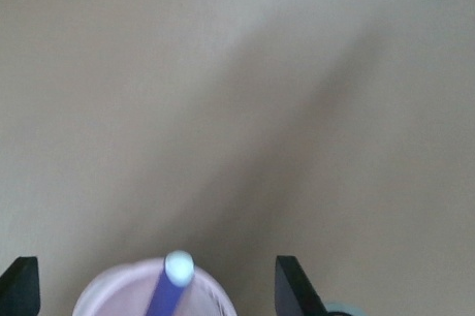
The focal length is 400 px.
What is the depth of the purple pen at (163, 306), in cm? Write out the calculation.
True size ~ 1.4 cm
Endpoints: (150, 302), (175, 311)
Apparent size = sqrt((175 - 150)**2 + (311 - 302)**2) = 27 px
Distance = focal length * true size / apparent size = 400 * 1.4 / 27 = 20.7 cm
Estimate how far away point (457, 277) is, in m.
0.388
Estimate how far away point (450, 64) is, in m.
0.488
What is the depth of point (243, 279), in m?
0.326
